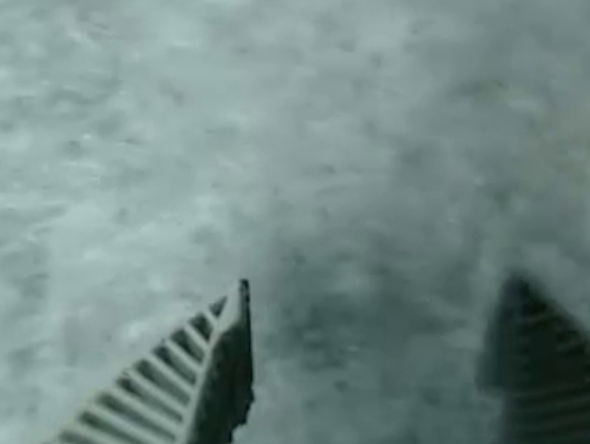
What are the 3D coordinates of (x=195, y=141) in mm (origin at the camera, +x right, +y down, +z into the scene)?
(-19, -16, 154)

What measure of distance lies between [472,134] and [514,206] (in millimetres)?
16

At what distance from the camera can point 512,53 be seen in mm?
158

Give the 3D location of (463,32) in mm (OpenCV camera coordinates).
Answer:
(35, -39, 158)

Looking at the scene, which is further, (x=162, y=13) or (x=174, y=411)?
(x=162, y=13)

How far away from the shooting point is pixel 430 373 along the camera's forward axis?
15.0cm

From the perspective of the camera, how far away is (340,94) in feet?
0.517

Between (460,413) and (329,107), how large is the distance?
0.064 metres

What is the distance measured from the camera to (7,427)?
147 mm

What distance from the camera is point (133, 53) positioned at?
15.7 cm

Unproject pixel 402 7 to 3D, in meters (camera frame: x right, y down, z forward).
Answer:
(0.022, -0.044, 0.159)

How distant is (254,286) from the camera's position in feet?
0.500

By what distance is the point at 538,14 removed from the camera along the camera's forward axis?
0.159 meters

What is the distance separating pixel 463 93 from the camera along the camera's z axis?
0.514 feet

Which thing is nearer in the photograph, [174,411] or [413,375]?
[174,411]

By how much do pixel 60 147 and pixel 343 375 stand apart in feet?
0.227

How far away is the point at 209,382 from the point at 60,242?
5.8cm

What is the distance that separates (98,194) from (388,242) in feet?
0.185

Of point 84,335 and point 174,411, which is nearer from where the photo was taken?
point 174,411

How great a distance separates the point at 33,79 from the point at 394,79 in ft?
0.234

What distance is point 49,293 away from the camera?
0.148 meters
